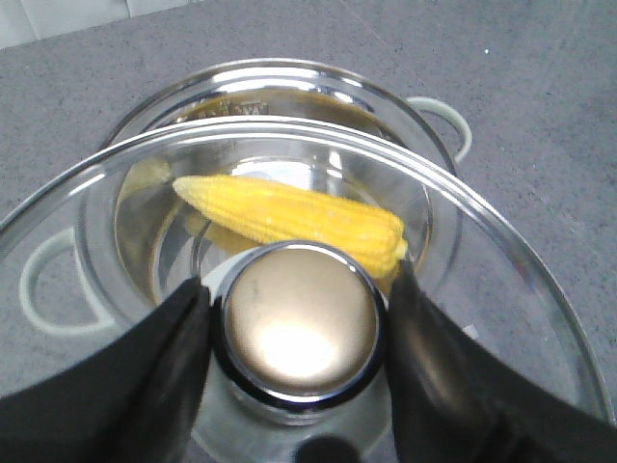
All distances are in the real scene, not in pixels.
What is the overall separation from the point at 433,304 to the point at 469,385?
0.086ft

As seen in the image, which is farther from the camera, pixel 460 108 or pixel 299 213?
pixel 460 108

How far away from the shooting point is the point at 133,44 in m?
0.599

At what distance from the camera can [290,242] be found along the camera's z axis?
0.405 feet

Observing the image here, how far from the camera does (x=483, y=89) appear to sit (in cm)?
57.0

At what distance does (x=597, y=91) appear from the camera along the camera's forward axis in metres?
0.573

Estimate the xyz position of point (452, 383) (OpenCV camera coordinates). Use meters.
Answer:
(0.025, 0.030, 0.083)

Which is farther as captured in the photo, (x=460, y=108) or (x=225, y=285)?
(x=460, y=108)

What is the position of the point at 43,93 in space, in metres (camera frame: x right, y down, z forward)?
(-0.300, -0.132, 0.539)

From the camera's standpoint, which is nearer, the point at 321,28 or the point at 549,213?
the point at 549,213

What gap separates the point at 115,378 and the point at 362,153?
0.166m

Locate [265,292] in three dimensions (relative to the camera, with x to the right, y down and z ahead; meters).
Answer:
(-0.011, 0.020, 0.114)

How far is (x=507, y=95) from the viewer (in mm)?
564

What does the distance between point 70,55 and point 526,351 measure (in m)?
0.589

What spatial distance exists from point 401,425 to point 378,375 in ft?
0.051

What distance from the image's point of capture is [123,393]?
7.0 centimetres

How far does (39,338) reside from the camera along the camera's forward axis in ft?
1.225

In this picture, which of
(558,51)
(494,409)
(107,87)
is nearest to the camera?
(494,409)

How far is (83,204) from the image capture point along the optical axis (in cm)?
27.9

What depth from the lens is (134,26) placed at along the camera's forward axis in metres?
0.623

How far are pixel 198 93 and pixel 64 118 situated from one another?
0.799ft

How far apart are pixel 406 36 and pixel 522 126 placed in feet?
0.665

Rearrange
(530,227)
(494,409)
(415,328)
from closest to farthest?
(494,409), (415,328), (530,227)
